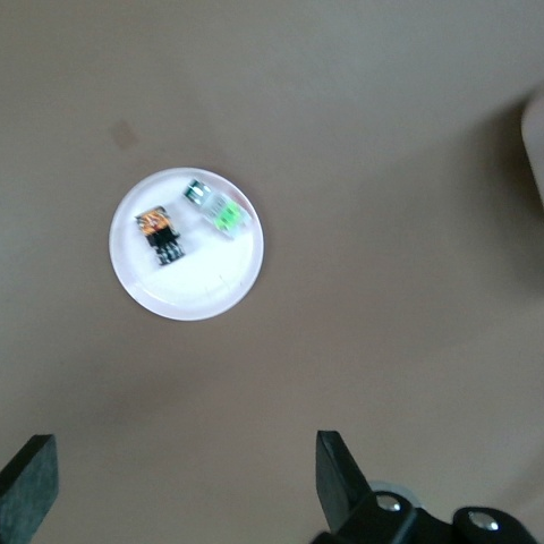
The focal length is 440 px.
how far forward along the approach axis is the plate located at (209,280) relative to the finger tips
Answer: 39.4 centimetres
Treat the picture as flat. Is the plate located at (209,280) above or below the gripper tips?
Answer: above
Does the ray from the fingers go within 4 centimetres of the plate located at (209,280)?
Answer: yes
